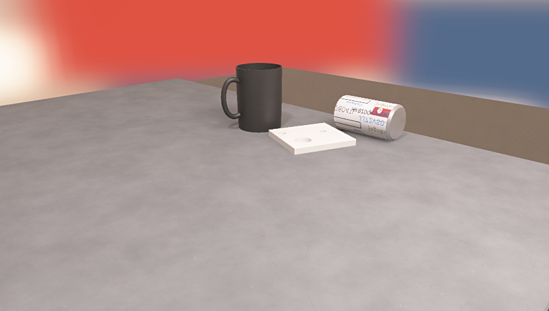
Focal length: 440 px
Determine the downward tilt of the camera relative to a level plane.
around 21°
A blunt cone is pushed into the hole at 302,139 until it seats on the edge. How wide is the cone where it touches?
around 31 mm
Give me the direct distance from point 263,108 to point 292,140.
around 103 mm
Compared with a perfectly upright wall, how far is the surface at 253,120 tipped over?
around 2°
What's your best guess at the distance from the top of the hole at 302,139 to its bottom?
around 8 mm
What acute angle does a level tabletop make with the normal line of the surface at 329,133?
around 89°
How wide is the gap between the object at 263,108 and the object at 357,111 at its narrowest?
around 103 mm
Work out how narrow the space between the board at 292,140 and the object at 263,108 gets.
around 21 mm
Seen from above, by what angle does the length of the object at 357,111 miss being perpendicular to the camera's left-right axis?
around 46°
